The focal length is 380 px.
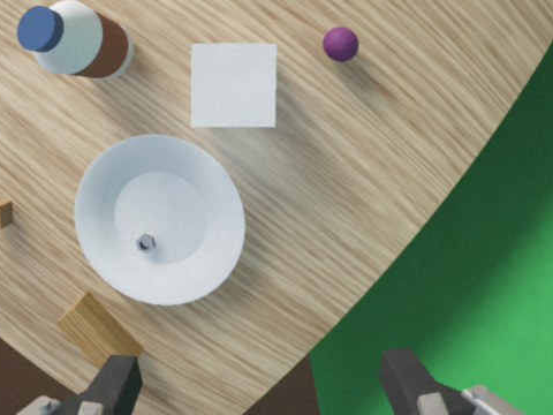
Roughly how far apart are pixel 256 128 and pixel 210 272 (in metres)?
0.14

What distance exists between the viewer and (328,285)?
1.221ft

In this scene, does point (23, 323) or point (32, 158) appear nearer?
point (32, 158)

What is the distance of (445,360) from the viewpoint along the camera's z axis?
22.69 inches

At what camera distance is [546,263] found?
19.86 inches

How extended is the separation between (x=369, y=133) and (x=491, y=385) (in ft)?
1.40

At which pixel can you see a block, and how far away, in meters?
(233, 84), 0.261 meters

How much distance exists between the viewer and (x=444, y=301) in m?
0.68

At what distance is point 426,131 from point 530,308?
1.217 ft

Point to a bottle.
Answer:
(75, 40)

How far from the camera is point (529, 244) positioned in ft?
1.84

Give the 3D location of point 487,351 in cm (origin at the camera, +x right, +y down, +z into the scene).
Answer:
(33.8, 22.6, 50.9)

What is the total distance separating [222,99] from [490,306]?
1.845 feet

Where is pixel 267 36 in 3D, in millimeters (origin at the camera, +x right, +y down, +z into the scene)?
(-7, -150, 309)

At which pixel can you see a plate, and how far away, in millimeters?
(164, 209), 340 millimeters

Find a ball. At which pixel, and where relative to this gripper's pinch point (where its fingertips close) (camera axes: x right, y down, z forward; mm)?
(340,44), offset (57, -185, 171)

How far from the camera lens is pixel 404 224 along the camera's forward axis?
0.36 meters

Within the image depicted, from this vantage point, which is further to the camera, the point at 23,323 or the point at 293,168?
the point at 23,323

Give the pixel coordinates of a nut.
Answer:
(142, 246)

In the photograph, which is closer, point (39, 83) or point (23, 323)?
point (39, 83)

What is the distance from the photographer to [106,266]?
1.111 feet

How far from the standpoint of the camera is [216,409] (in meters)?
0.41
